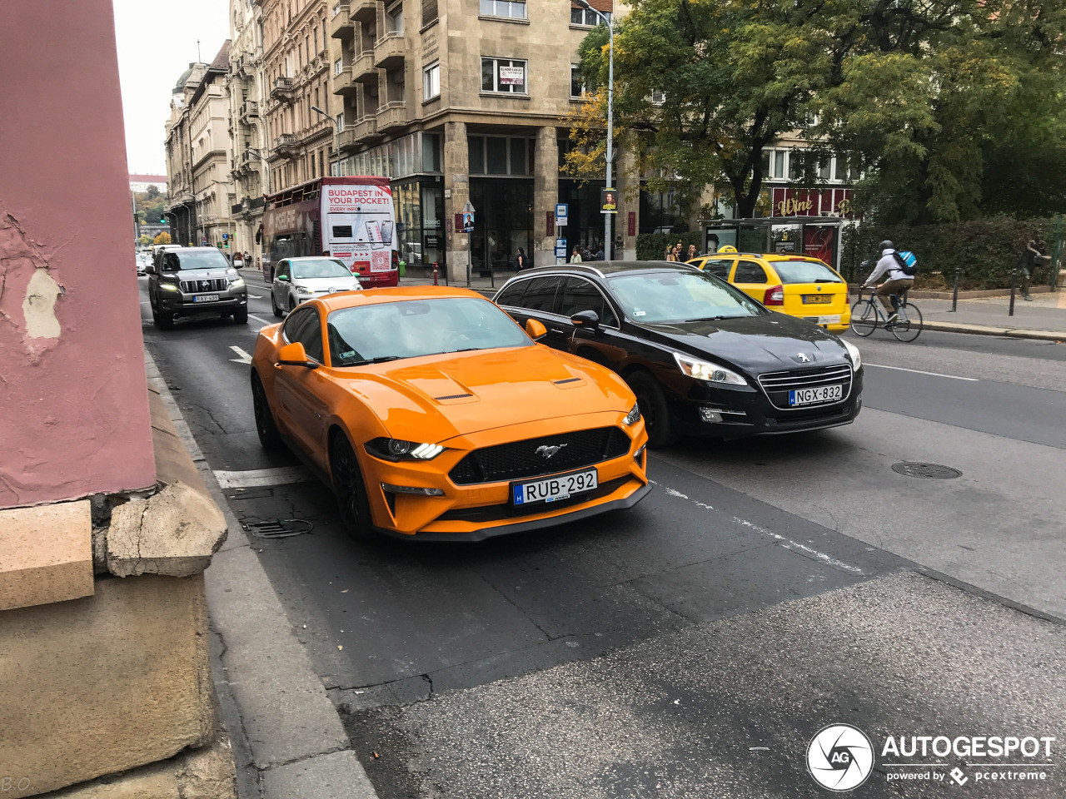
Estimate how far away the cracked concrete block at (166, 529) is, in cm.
244.3
